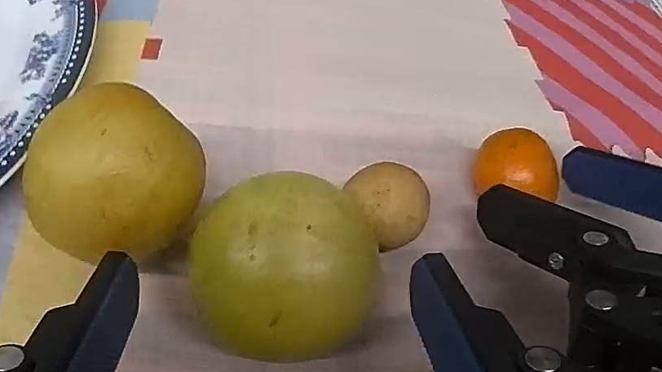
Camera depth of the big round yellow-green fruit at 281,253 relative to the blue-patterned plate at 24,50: closer.
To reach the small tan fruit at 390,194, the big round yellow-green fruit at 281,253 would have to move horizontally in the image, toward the right.
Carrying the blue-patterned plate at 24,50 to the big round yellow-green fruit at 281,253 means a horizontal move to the right in the frame.
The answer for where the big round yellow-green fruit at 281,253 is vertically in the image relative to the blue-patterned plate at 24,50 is down.
